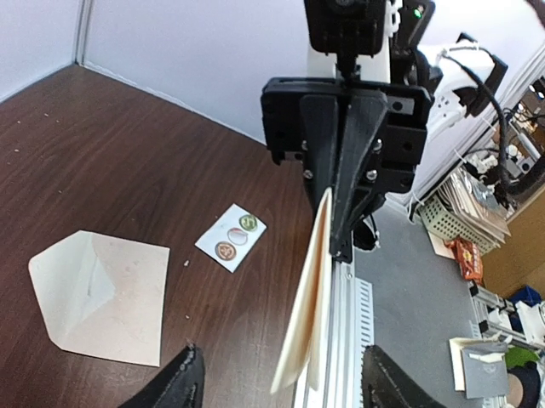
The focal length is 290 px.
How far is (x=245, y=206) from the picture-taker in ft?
1.60

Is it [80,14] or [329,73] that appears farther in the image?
[80,14]

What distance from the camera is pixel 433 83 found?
0.24 metres

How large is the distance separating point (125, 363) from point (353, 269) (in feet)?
1.29

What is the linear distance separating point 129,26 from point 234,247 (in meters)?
0.60

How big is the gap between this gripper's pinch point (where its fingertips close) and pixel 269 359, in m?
0.27

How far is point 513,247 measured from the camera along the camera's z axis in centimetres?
206.2

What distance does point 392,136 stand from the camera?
0.505 feet

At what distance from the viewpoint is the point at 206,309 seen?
0.34m

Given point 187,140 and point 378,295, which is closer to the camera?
point 378,295

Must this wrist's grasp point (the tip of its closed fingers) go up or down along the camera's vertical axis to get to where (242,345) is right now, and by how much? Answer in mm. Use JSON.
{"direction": "down", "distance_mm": 112}

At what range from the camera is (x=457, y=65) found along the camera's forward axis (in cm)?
27.8

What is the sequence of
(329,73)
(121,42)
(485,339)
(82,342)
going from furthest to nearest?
1. (121,42)
2. (485,339)
3. (82,342)
4. (329,73)

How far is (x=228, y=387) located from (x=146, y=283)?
16.0cm

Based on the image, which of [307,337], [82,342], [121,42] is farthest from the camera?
[121,42]

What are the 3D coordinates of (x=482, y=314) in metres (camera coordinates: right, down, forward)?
(0.538, 0.272, 0.601)

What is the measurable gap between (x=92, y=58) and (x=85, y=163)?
0.44m

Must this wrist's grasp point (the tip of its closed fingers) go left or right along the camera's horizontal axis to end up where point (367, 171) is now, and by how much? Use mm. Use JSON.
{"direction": "right", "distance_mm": 49}

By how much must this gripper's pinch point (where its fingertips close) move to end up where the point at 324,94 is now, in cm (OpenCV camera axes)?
(2.2, -11.4, 4.7)

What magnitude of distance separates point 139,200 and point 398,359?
48.7 cm

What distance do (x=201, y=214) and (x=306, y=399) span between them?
307 mm

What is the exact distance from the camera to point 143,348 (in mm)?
270

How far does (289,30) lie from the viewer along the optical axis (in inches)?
20.23

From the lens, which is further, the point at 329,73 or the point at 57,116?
the point at 57,116

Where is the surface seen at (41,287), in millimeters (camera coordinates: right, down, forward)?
(-280, 88, 248)

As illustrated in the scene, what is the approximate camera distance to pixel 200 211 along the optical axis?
0.44 m

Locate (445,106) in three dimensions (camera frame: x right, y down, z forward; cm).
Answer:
(27.1, -17.4, 39.5)
